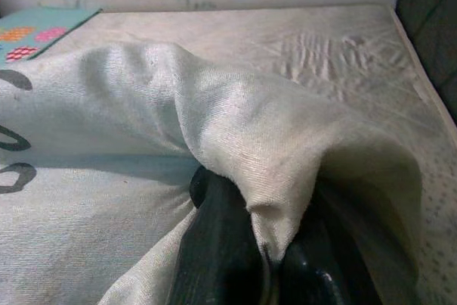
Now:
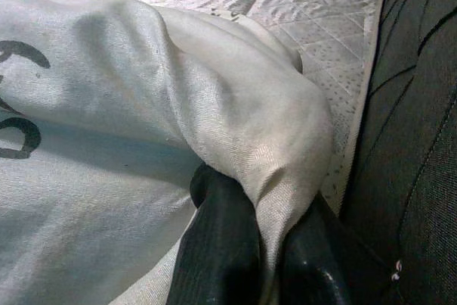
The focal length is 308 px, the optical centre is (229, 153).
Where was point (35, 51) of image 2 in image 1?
moved
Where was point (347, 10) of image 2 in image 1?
[388, 78]
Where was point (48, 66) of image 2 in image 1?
moved
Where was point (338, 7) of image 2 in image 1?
[378, 77]
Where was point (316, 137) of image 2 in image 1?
moved
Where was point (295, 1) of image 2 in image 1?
[331, 79]
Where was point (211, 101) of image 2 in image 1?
moved
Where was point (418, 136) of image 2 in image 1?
out of view
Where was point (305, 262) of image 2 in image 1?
on the gripper
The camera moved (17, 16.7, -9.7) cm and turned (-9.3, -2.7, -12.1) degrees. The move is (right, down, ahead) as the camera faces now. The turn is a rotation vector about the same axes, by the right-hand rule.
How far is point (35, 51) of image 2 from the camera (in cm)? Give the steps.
Match in image 1: it moved, so can't triangulate
Depth by eye: about 8.5 cm
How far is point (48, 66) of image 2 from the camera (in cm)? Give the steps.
Match in image 1: it moved, so can't triangulate
Depth by eye: about 8.3 cm
